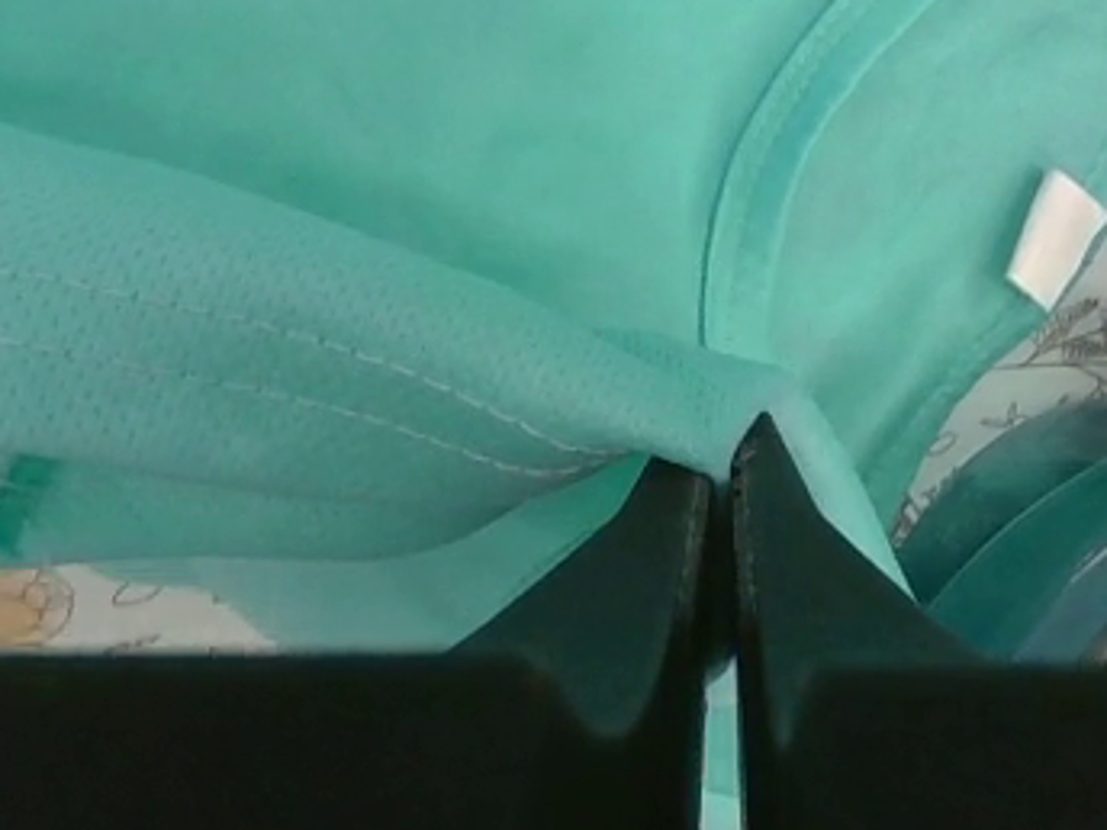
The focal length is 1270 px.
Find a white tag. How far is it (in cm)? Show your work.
Pixel: (1066, 220)
Endpoints: (1020, 289), (1083, 188)
Size in the image = sqrt((1083 - 1020)^2 + (289 - 188)^2) = 119 px
Physical size ≈ 2.5 cm
Distance from the camera = focal length * physical size / size in the image = 1270 * 2.5 / 119 = 26.7 cm
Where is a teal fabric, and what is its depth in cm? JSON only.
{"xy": [400, 11], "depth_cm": 22.6}
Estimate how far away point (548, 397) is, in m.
0.14
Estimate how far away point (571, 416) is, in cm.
14.1
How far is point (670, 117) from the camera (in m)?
0.25
